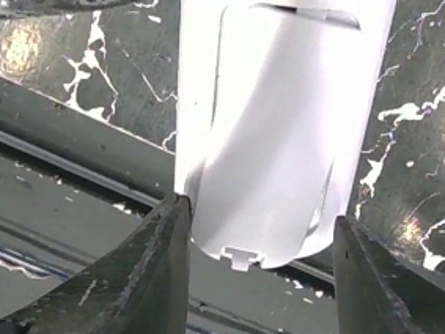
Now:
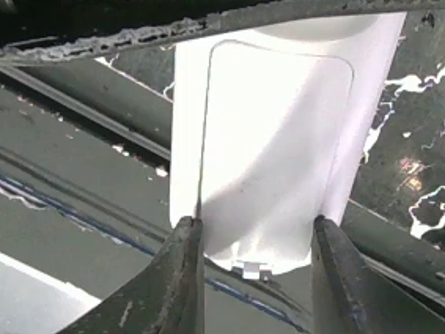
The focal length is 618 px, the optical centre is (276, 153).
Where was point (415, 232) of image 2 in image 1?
[429, 264]
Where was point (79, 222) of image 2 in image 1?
hidden
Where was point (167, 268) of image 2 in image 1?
on the gripper
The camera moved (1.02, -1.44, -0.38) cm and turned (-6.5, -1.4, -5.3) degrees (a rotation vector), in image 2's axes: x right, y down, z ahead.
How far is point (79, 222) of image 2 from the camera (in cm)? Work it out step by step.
In image 1: hidden, so can't triangulate
Depth by eye: about 38.4 cm
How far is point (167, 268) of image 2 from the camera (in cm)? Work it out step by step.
In image 1: it moves with the camera, so can't triangulate
Depth by eye: about 10.8 cm
